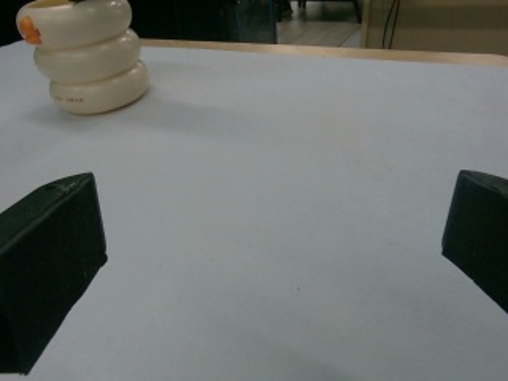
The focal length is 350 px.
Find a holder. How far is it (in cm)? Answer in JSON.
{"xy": [86, 61], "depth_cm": 31.5}
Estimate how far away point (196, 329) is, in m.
0.155
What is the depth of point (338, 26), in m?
3.099
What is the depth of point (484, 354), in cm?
13.2
